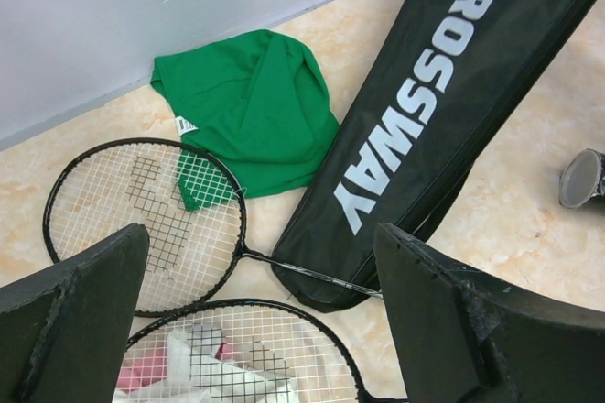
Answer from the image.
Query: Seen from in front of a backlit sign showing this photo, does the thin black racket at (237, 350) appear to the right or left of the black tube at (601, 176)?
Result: left
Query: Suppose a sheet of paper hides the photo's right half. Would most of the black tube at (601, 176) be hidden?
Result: yes
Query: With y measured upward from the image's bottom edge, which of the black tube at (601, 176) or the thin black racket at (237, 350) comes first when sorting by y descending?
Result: the black tube
